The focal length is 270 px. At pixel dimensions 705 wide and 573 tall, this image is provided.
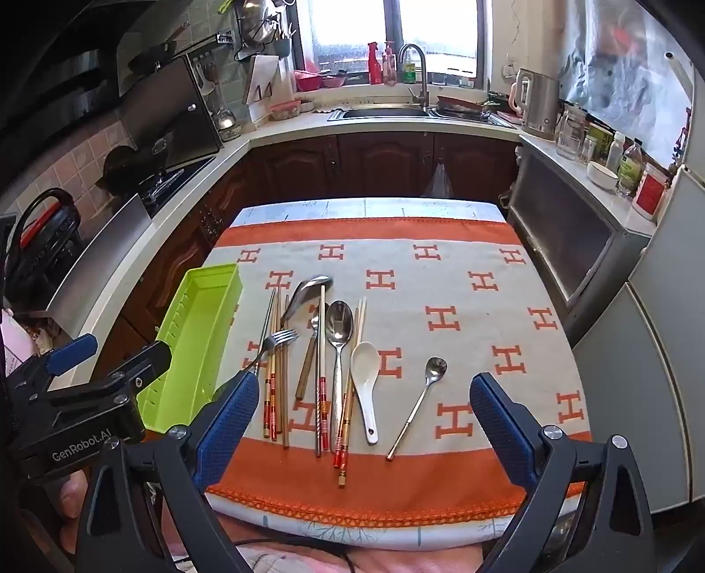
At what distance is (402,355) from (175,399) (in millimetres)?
344

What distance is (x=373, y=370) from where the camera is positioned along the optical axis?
339mm

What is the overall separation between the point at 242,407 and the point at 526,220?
111.5cm

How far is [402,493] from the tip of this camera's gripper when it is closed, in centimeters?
20.7

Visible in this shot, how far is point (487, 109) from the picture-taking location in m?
0.922

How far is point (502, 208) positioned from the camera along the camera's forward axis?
1068 millimetres

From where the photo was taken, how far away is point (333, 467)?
0.864ft

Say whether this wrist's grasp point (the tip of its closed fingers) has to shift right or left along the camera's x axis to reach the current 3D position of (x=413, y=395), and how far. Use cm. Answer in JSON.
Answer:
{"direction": "right", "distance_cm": 5.8}

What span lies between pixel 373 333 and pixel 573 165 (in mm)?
864

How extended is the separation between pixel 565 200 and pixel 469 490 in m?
0.836

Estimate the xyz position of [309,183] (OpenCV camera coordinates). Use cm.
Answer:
(-23.1, -49.5, 102.6)

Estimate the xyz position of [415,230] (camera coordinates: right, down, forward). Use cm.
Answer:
(10.3, -14.7, 52.9)

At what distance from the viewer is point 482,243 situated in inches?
19.52

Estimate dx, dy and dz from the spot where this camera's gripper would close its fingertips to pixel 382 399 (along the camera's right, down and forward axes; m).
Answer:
(0.020, 0.081, 0.187)

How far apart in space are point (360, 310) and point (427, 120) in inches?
33.78

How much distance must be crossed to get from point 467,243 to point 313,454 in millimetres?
447

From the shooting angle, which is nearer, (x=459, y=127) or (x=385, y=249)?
(x=385, y=249)

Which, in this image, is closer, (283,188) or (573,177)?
(573,177)

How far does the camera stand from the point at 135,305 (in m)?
0.421

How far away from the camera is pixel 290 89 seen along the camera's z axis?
1.077 metres

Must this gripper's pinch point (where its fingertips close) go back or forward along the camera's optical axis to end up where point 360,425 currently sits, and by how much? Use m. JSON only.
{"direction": "forward", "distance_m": 0.167}

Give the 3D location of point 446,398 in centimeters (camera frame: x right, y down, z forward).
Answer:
(10.0, 11.8, 30.9)

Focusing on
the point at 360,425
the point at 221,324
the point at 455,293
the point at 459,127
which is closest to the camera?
the point at 360,425

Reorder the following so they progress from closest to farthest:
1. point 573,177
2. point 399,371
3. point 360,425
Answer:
point 360,425
point 399,371
point 573,177

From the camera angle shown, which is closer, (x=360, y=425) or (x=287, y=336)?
(x=360, y=425)

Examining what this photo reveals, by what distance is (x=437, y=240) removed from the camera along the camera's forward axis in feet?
1.656

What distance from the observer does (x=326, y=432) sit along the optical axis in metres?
0.288
